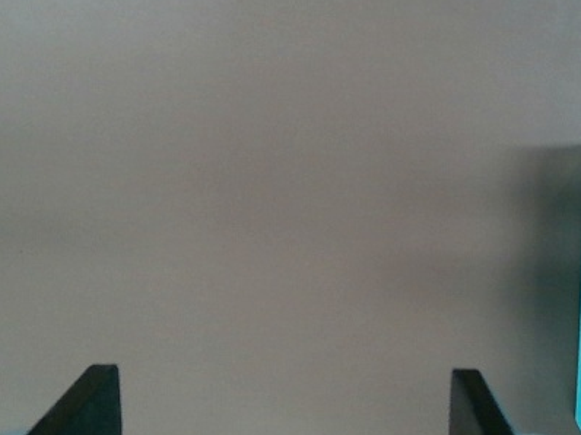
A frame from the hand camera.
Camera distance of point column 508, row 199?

~524 millimeters.

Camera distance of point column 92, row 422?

~140 millimeters.

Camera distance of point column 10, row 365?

~608 millimeters.

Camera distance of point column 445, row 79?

~496 millimeters.

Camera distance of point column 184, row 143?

~529 millimeters.

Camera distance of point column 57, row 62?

~515 millimeters.

